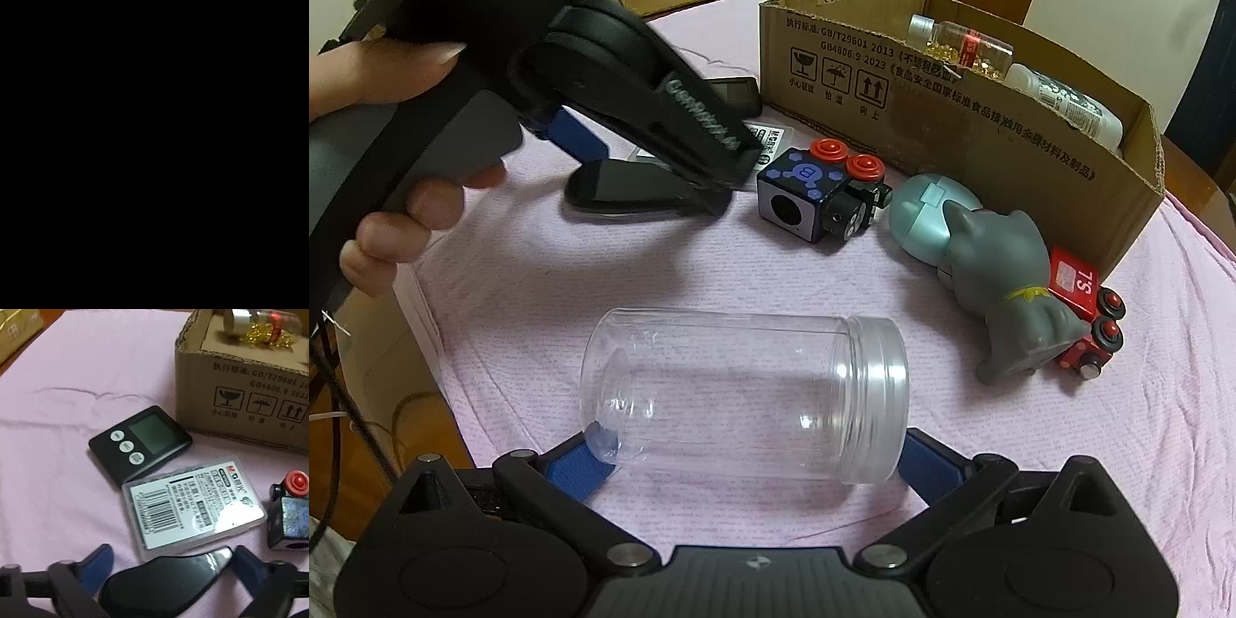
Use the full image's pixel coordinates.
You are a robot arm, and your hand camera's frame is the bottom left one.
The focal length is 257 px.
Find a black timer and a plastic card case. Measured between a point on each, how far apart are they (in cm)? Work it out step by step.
Black timer: pixel (140, 445), depth: about 19.5 cm
Plastic card case: pixel (195, 505), depth: about 16.9 cm
Gap across the image: about 6.0 cm
Depth gap = 19.5 - 16.9 = 2.6 cm
Total distance = sqrt(gap across the image^2 + depth gap^2) = sqrt(6.0^2 + 2.6^2) = 6.5 cm
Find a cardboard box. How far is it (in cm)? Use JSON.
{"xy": [298, 419], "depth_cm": 17.3}
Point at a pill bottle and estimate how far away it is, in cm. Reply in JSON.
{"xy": [263, 326], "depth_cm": 24.6}
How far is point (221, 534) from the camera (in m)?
0.163
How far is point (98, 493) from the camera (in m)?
0.182
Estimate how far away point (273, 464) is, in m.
0.200
